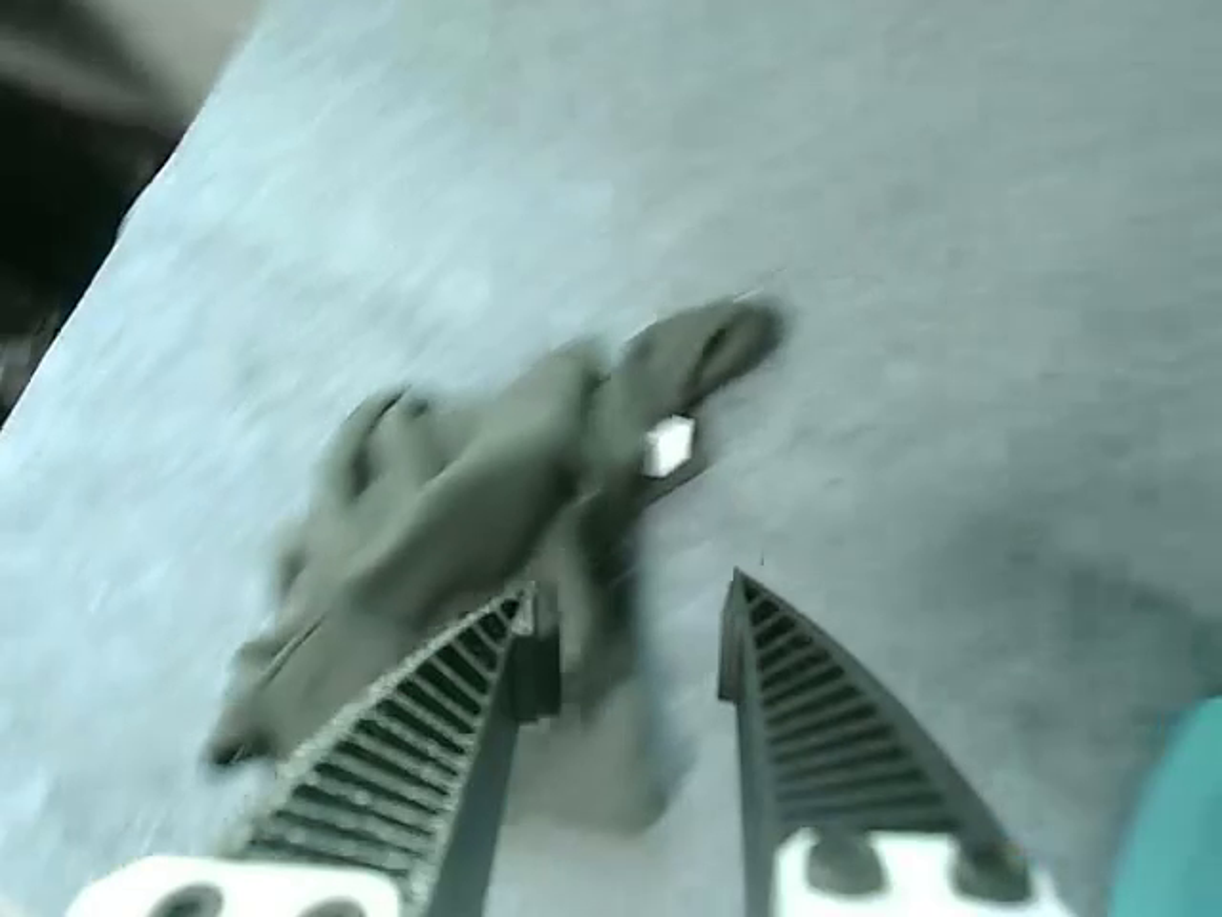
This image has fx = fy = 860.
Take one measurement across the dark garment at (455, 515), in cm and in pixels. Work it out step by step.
Physical span ~ 10.0 cm
Edges: (329, 451), (608, 594)
Apparent span = sqrt((608 - 329)**2 + (594 - 451)**2) = 314 px
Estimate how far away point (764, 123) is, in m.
0.338
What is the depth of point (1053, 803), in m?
0.257
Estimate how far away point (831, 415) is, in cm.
30.0
